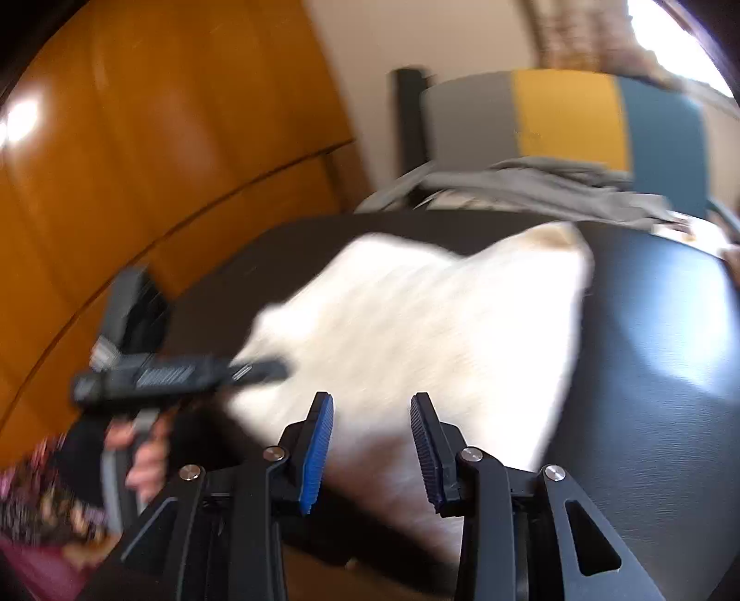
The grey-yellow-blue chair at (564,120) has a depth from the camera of 58.3 cm.
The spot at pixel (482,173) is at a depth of 78.2 cm.
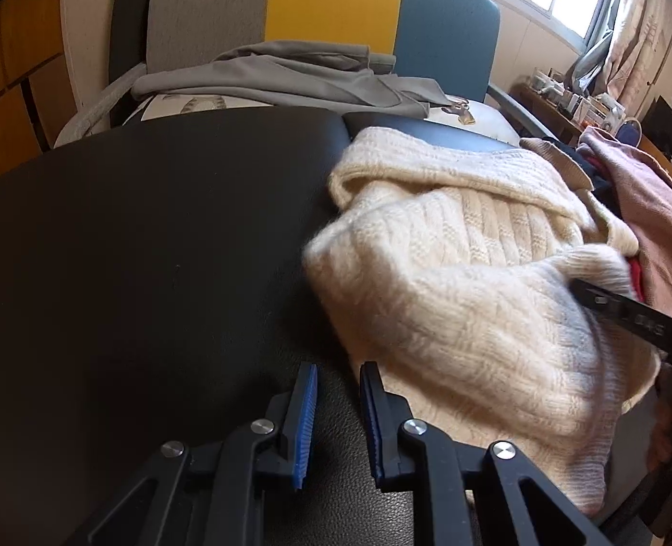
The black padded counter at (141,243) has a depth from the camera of 20.2 cm.
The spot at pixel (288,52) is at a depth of 60.5 cm.
